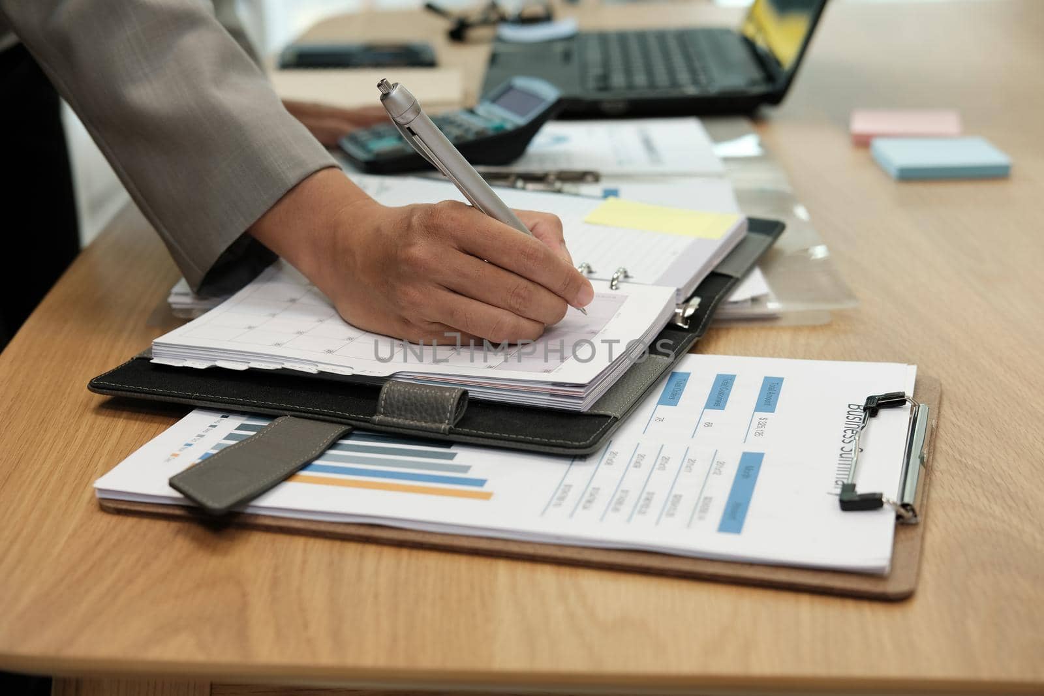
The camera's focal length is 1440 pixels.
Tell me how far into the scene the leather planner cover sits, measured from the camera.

52.0 cm

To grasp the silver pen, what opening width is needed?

1.0 cm

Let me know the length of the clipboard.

26.6 cm

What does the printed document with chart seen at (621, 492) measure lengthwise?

27.7 cm

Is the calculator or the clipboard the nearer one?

the clipboard

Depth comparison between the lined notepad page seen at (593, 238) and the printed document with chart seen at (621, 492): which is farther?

the lined notepad page

